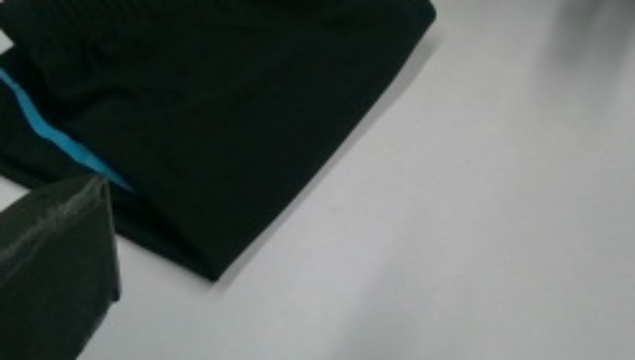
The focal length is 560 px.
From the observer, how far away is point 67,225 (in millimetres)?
74

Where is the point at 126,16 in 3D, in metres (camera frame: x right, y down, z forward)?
(-0.094, -0.081, 0.272)

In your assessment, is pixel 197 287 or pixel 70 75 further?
pixel 70 75

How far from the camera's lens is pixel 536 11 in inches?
14.13

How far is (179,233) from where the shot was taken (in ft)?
0.696

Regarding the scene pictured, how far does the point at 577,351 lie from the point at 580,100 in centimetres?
15.3

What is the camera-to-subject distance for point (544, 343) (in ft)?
0.684

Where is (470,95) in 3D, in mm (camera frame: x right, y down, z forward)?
(84, -46, 298)

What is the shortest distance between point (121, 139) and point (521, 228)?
0.176 metres

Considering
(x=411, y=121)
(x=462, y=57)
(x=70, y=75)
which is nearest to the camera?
(x=70, y=75)

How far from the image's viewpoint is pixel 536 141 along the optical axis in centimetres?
27.9

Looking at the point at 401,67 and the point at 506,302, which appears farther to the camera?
the point at 401,67

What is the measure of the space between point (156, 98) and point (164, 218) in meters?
0.067

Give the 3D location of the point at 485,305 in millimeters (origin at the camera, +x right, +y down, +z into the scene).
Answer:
(66, 49, 217)

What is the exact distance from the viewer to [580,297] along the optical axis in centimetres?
22.2

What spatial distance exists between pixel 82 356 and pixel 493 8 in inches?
12.09

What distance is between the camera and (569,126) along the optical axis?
0.289 meters

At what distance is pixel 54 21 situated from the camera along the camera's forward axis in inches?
9.90

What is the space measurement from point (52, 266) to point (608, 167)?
0.885ft

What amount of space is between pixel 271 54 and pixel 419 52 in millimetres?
90

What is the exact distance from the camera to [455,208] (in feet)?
0.810

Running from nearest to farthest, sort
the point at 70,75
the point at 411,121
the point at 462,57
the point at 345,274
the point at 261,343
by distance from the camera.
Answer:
1. the point at 261,343
2. the point at 345,274
3. the point at 70,75
4. the point at 411,121
5. the point at 462,57
